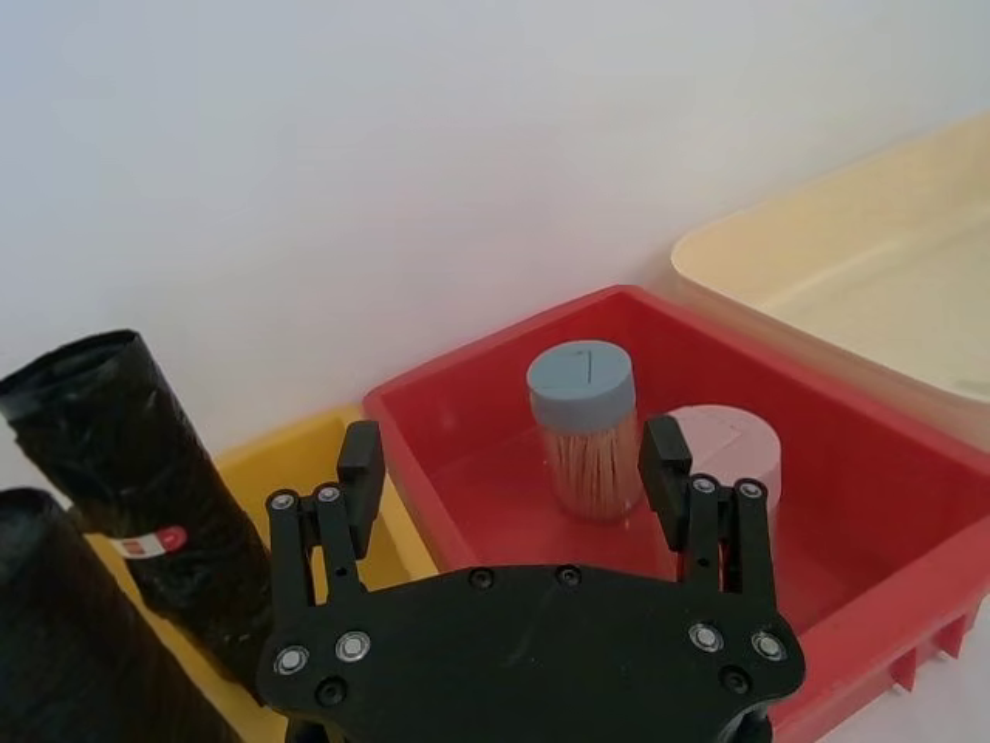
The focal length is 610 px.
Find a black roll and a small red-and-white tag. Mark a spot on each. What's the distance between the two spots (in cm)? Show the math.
Black roll: pixel (132, 466), depth: about 21.3 cm
Small red-and-white tag: pixel (157, 539), depth: about 22.7 cm
Gap across the image: about 3.0 cm
Depth gap = 22.7 - 21.3 = 1.4 cm
Distance = sqrt(gap across the image^2 + depth gap^2) = sqrt(3.0^2 + 1.4^2) = 3.3 cm
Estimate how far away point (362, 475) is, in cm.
15.6
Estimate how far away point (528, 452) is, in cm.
37.1
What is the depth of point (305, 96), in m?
0.284
